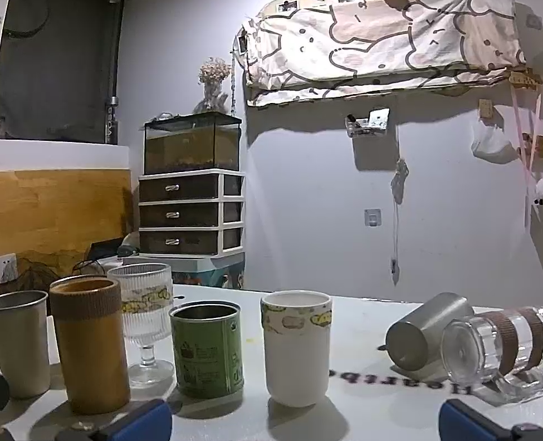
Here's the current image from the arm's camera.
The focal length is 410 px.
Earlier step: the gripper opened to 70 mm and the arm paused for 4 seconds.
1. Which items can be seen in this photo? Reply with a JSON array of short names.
["silver metal cups", "brown cup", "clear glass goblet", "green can", "white cup with a patterned band", "clear glass lying on its side", "drawer unit", "glass tank", "dried flowers", "patterned cloth", "wall outlet"]
2. Give me the direct distance from the spot at column 357, row 204 to the spot at column 204, row 117. In feet, please.
1.9 feet
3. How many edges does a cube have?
A cube has 12 edges.
4. Estimate the depth separation of the spot at column 357, row 204 relative to the steel cup seen at column 422, row 329. In feet, please.
3.1 feet
5. camera to the spot at column 425, row 18 distance pls
In feet, please.
4.0 feet
6. What distance separates the spot at column 425, row 18 from the steel cup seen at column 422, row 329, in feet?
3.9 feet
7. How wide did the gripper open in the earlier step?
70 mm
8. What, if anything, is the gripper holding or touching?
The gripper does not appear to be holding or touching anything.
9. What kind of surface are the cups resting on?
They are on a pale, light-coloured tabletop in an indoor room.
